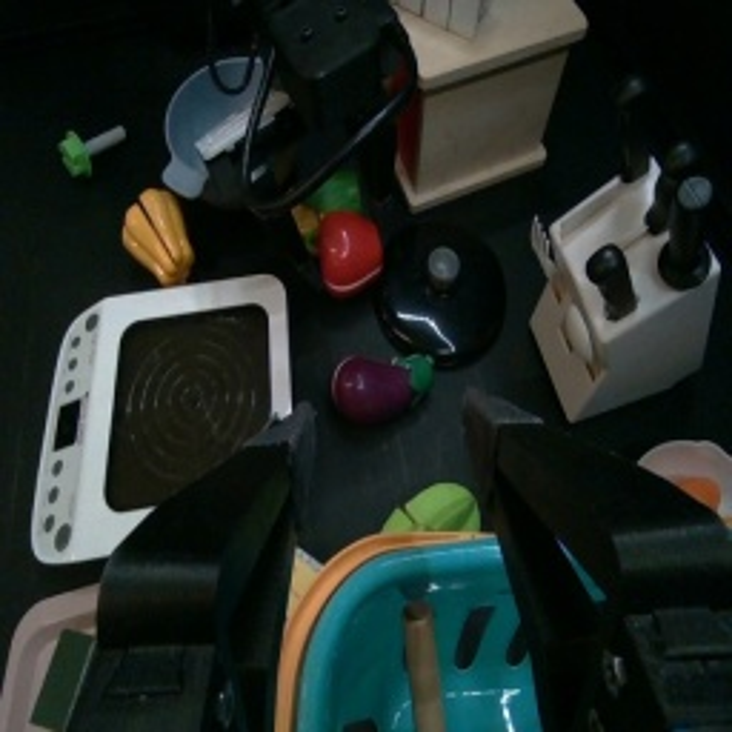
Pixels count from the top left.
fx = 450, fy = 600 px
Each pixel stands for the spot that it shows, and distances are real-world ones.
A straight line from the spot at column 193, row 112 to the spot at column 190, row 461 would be 0.261 meters long.
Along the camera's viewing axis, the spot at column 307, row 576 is 0.286 meters out.
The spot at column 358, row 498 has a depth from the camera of 0.333 meters.
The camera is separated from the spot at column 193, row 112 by 0.427 meters.
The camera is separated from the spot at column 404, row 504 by 0.331 meters.
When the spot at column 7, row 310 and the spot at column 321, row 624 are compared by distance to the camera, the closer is the spot at column 321, row 624.
